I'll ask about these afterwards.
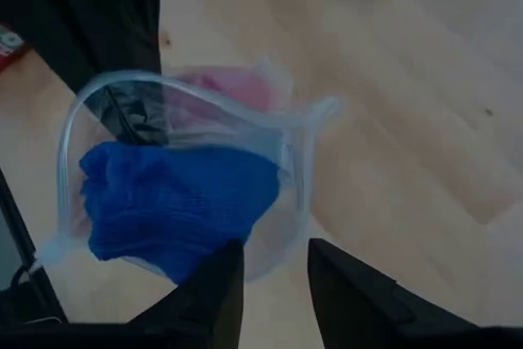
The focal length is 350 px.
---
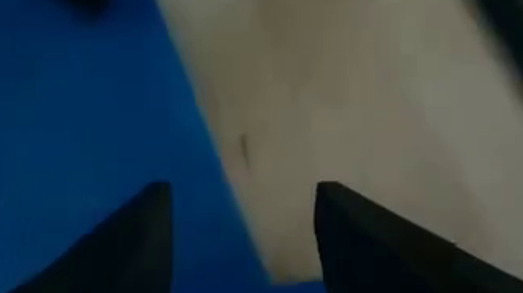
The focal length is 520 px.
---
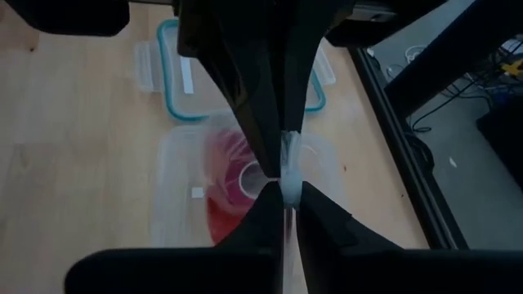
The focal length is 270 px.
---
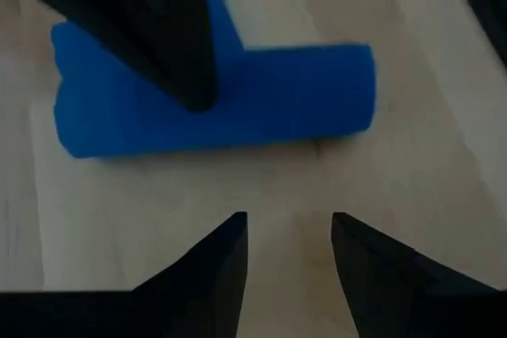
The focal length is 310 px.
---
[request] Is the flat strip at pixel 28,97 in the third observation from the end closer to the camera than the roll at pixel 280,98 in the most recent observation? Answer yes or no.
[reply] No.
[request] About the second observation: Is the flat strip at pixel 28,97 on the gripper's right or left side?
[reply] Left.
